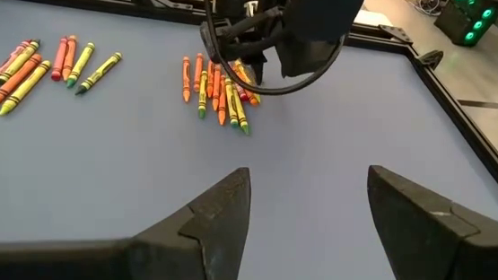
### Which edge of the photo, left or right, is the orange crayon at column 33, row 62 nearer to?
left

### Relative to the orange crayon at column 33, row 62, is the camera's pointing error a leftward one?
no

